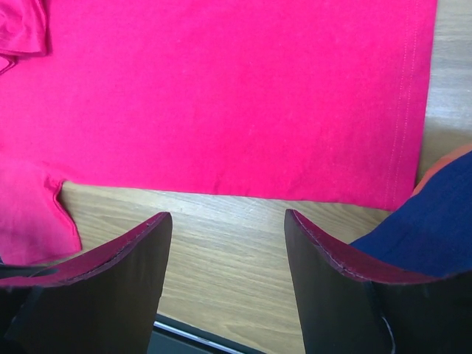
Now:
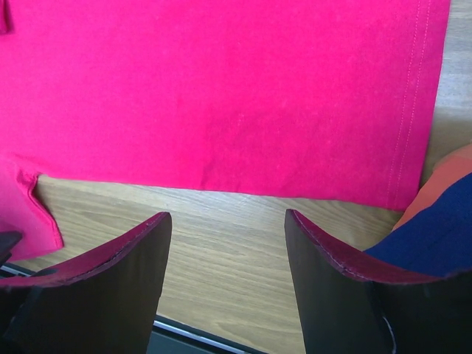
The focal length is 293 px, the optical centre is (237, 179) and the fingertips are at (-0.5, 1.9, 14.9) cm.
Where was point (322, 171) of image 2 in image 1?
[325, 176]
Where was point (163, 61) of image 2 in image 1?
[182, 79]
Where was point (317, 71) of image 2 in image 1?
[319, 86]
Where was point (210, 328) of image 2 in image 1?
[219, 330]
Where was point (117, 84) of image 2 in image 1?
[140, 99]
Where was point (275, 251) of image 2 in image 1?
[282, 252]
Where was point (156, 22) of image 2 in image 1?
[178, 45]
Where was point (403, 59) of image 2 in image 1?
[395, 75]
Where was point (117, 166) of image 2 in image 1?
[136, 173]
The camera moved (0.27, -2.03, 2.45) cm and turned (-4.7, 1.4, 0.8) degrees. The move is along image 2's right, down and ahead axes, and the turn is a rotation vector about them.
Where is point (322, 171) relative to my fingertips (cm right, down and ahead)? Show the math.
Same point in image 1: (325, 176)
Lens distortion: small
Without the rotation = (325, 176) rotated by (4.7, -1.4, -0.8) degrees = (317, 151)
Shift in y = 151 - 171 = -20 px
Pixels from centre = 151 - 179 = -28 px
Depth = (focal length * move down - pixels from centre * move ahead) / shift = (293 * (-2.03) - (-28) * 2.45) / (-20) = (-594.79 - (-68.6)) / (-20) = -526.19 / (-20) = 26.3 cm
Right of the camera = (x - centre x) * depth / focal length = (322 - 237) * 26.3 / 293 = 7.6 cm
Down from the camera = (y - centre y) * depth / focal length = (171 - 179) * 26.3 / 293 = -0.7 cm
Offset = (right, down, depth) - fingertips = (7.6, -0.7, 26.3) - (-0.5, 1.9, 14.9) = (8.1, -2.6, 11.4) cm
Would the fingertips close on that exact spot? no
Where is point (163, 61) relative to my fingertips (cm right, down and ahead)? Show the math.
Same point in image 1: (182, 79)
Lens distortion: small
Without the rotation = (182, 79) rotated by (4.7, -1.4, -0.8) degrees = (171, 52)
Shift in y = 52 - 61 = -9 px, too small to triangulate
Depth: about 27.9 cm
Right of the camera = (x - centre x) * depth / focal length = (163 - 237) * 27.9 / 293 = -7.0 cm
Down from the camera = (y - centre y) * depth / focal length = (61 - 179) * 27.9 / 293 = -11.2 cm
Offset = (right, down, depth) - fingertips = (-7.0, -11.2, 27.9) - (-0.5, 1.9, 14.9) = (-6.5, -13.1, 13.0) cm
Would the fingertips close on that exact spot? no
